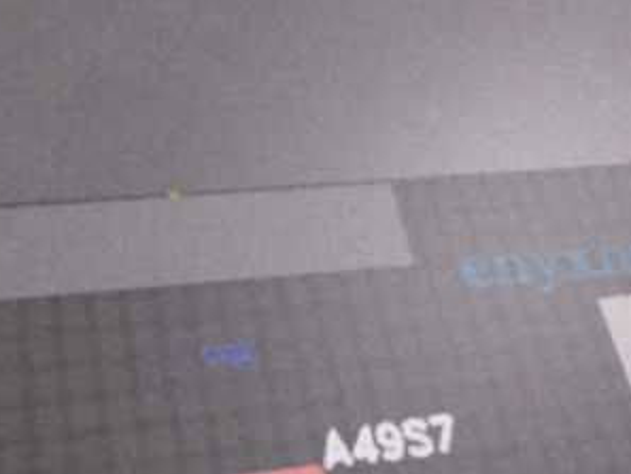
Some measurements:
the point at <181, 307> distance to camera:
10.5 in
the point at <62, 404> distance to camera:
9.6 in
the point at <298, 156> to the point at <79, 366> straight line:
3.9 in
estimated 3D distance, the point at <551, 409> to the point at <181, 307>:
4.4 in
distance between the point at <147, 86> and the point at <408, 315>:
4.3 in
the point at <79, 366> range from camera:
9.9 in
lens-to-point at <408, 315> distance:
11.3 in
